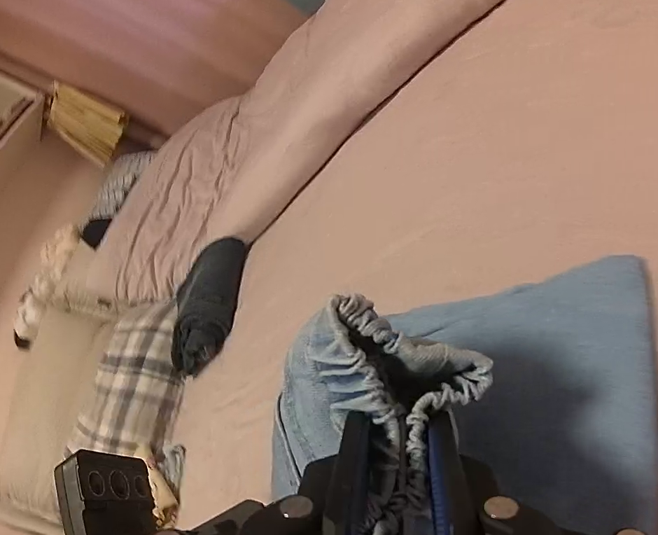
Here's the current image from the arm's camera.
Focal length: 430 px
camera to the point at x=229, y=255 longer than camera to the point at x=530, y=14? (Y/N) Y
Compute the depth of the point at x=348, y=462 in camera coordinates. [centimeters] 9.1
Give me the difference in range between the point at x=86, y=213 and the point at x=206, y=421, the first being farther. [centimeters] 93.2
Find the depth of the point at x=523, y=219. [centimeters] 22.0
need distance the point at x=211, y=336 to the point at x=348, y=462
[centimeters] 65.0
